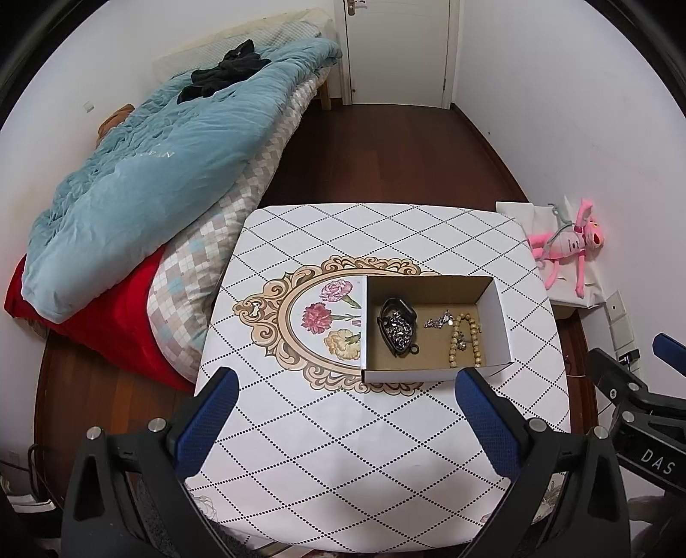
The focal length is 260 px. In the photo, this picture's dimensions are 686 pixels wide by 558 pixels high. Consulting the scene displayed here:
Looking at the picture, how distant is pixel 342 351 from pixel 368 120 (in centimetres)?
185.8

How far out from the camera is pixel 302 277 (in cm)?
40.9

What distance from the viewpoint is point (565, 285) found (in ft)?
2.079

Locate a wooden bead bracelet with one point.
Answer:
(465,339)

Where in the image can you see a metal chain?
(396,328)

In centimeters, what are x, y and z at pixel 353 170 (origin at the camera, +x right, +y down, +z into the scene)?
(4.0, -63.5, 127.9)

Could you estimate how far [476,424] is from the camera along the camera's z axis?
0.085 meters

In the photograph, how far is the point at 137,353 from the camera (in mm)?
429

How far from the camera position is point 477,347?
323 mm

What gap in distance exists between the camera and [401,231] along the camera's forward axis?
446mm

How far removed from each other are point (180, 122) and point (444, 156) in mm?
1406

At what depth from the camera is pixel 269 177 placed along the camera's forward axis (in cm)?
62.9

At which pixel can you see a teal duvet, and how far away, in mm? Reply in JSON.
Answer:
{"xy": [163, 171], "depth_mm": 365}

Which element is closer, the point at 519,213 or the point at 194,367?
the point at 194,367

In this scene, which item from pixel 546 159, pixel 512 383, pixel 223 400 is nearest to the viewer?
pixel 223 400

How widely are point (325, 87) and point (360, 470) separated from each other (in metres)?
2.241

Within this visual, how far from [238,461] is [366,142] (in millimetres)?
1657

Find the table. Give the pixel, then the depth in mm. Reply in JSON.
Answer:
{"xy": [344, 429], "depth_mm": 291}

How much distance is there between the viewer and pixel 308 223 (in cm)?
46.9

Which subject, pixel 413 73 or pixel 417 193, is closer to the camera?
pixel 417 193

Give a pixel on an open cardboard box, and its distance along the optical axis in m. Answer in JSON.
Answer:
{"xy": [499, 312], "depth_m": 0.289}

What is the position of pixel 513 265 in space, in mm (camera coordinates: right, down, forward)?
(298, -46, 396)
